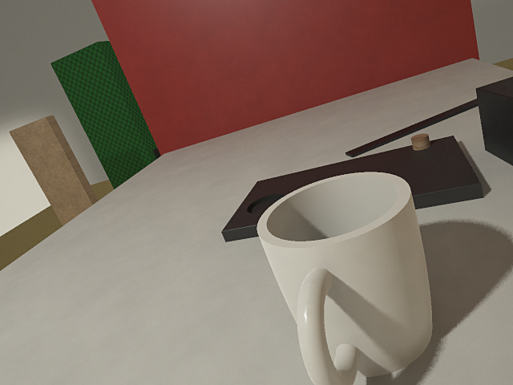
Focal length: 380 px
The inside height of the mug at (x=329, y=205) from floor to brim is 0.068m.
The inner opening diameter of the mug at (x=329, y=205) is 0.063m.
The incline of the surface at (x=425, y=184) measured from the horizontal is 0 degrees.
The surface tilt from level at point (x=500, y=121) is 90 degrees.
